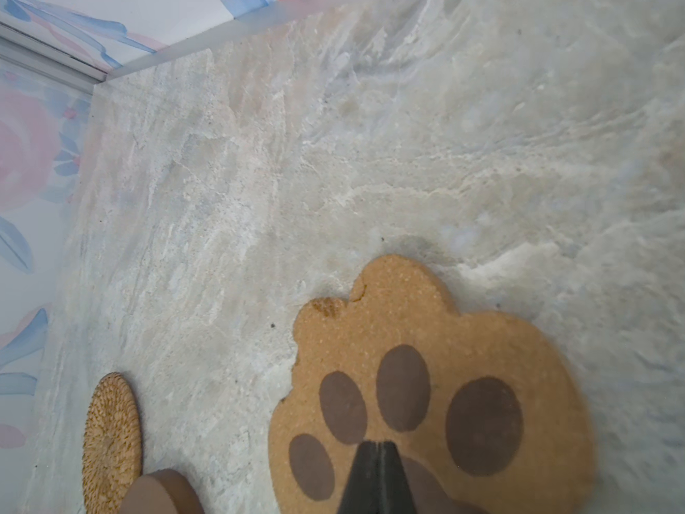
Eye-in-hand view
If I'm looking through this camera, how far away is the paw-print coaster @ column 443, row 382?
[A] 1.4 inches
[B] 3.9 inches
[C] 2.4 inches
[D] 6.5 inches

B

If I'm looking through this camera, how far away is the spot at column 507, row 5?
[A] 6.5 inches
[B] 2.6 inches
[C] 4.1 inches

C

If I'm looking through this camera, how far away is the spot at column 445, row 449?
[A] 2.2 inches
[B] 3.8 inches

B

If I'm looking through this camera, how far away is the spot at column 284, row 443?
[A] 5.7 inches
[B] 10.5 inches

A

